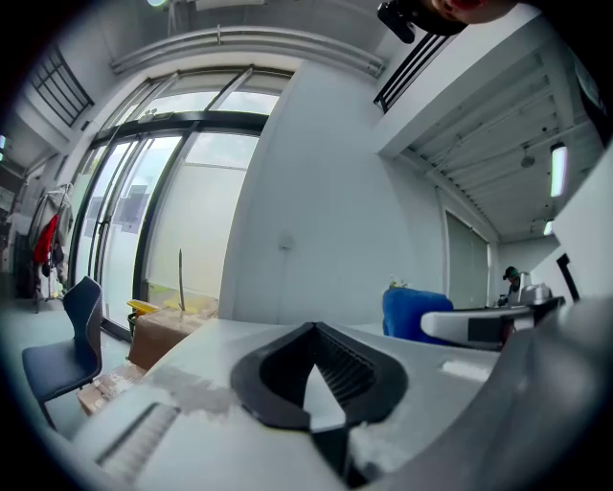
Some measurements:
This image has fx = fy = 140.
> camera to pixel <208, 175> distance pls
(in cm) Leave out the unit.
107.9
> Please report the distance between the lens and pixel <353, 254>. (in cm) Leave out the unit.
100.9
> Does pixel <375, 210> lie farther from the camera than pixel <293, 216>? (Y/N)
Y.
